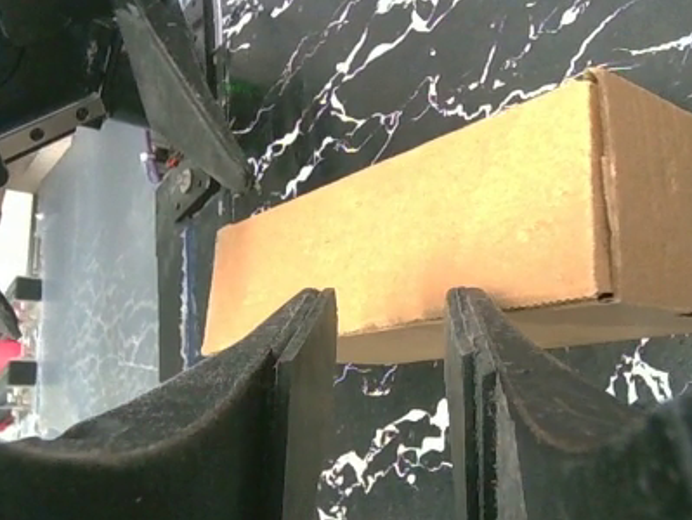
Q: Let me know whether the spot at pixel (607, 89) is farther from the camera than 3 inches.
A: Yep.
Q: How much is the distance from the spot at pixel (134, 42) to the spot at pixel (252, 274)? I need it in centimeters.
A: ~11.1 centimeters.
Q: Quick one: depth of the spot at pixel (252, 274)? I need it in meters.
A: ~0.245 meters.
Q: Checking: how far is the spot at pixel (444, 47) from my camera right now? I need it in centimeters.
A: ~32.1 centimeters.
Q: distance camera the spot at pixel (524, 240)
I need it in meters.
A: ~0.146 meters.
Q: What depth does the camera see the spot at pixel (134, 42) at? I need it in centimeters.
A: ~27.8 centimeters.
